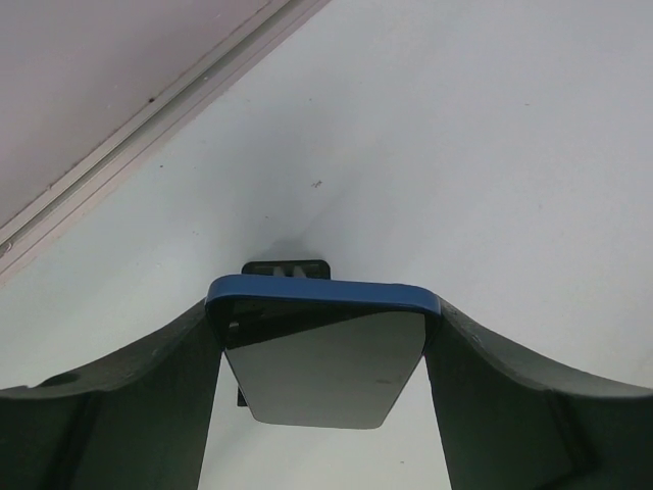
Tell me which of the point at (452,408) and the point at (393,453) is more distant from the lens. Answer in a sentence.

Ranking the point at (452,408) and the point at (393,453) by depth, the farther comes out as the point at (393,453).

Is it more than 50 cm from the camera to the point at (60,139)?

nope

Say the depth of the point at (310,379). Answer in a sentence.

The distance from the camera to the point at (310,379) is 16.4 cm.

What depth does the camera see the point at (422,279) at? Answer in a sentence.

From the lens, the point at (422,279) is about 34.0 cm away.

Where along the depth axis is the point at (77,310), counting from the camera? Answer in a sentence.

The distance from the camera to the point at (77,310) comes out to 29.9 cm.

